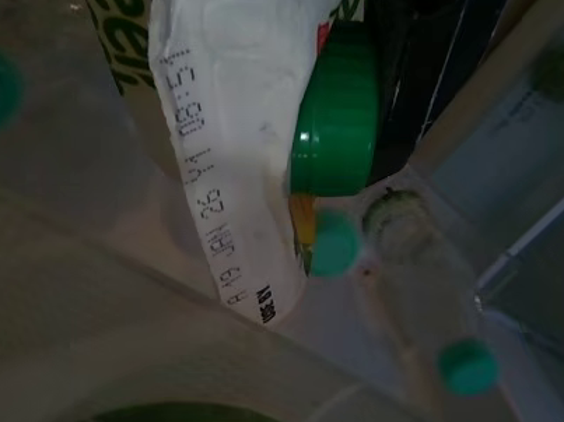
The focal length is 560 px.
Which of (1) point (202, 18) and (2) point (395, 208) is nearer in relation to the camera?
(1) point (202, 18)

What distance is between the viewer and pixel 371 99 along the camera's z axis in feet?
0.247

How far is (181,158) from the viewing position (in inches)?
2.60

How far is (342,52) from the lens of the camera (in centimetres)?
7.6

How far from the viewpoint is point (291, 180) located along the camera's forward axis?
7.9 centimetres

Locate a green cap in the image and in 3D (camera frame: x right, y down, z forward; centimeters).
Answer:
[337, 118], at (0.7, -1.2, 7.5)

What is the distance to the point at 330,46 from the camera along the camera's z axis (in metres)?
0.077

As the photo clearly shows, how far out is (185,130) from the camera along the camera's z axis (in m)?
0.065

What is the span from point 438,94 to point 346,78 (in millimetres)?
13

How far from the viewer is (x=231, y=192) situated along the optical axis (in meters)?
0.071

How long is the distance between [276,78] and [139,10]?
0.083ft

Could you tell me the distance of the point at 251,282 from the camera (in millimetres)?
82

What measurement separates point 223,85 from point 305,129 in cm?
1.5

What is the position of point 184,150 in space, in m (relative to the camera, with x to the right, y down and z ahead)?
(-0.012, -0.007, 0.066)

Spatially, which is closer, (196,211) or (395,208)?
(196,211)

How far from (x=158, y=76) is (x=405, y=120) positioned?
0.117 feet

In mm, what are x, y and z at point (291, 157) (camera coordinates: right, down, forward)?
(1, -7, 74)
